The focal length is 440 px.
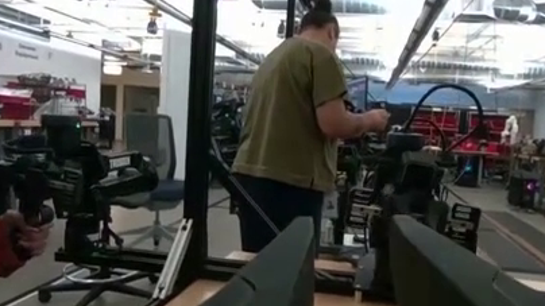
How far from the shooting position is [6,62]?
548.4 cm

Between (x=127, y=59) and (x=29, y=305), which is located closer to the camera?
(x=29, y=305)

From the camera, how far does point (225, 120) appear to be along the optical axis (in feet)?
7.803

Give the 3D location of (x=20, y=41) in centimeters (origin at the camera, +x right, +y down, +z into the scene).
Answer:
(-299.1, -134.0, 556.8)

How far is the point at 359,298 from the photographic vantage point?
28.63 inches

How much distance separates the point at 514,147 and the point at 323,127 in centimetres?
482.7

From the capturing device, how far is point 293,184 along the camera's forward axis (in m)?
1.412

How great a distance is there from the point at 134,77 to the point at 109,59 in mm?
407

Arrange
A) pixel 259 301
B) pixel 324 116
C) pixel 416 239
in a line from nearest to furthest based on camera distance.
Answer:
1. pixel 259 301
2. pixel 416 239
3. pixel 324 116

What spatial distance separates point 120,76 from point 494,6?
4605 mm

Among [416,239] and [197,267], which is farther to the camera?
[197,267]

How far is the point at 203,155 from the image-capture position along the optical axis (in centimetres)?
81.4

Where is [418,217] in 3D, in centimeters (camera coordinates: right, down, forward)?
(19.9, 8.7, 57.0)

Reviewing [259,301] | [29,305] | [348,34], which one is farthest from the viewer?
[348,34]

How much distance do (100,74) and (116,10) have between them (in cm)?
82.6

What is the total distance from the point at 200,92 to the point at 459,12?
5048 millimetres

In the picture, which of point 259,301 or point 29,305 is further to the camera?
point 29,305

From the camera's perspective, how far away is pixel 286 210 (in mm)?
1445

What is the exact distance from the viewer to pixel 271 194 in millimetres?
1444

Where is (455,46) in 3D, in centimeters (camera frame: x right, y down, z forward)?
(231.0, -134.5, 529.7)

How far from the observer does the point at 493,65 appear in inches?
206.70

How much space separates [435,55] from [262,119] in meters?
4.552

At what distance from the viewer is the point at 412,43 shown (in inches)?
197.99
